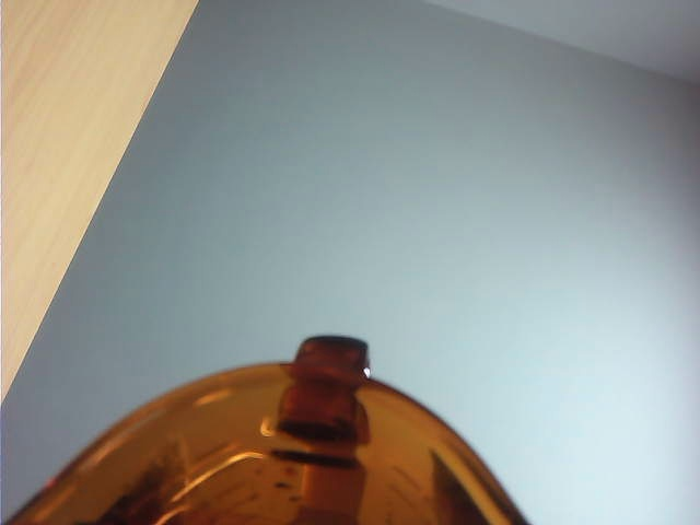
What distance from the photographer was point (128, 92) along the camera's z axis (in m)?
0.56

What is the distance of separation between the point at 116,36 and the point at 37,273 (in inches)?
9.74

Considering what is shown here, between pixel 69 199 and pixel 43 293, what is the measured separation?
0.10m

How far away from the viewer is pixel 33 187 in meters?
0.44

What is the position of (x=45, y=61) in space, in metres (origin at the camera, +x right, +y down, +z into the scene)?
(-0.254, -0.163, 0.407)

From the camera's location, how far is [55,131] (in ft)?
1.47

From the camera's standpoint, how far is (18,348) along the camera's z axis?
48.1cm

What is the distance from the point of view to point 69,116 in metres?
0.46

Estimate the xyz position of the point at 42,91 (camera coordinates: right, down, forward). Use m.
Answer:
(-0.261, -0.141, 0.415)

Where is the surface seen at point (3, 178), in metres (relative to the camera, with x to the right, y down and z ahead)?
(-0.282, -0.066, 0.399)

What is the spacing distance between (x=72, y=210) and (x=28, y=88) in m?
0.15

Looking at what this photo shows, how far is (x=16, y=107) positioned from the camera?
0.39 metres

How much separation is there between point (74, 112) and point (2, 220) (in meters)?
0.12

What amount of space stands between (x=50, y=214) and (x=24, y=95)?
12.2 cm

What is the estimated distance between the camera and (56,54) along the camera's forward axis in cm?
41.9

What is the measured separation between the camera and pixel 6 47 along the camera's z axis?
1.185 ft

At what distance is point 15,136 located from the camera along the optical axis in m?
0.40
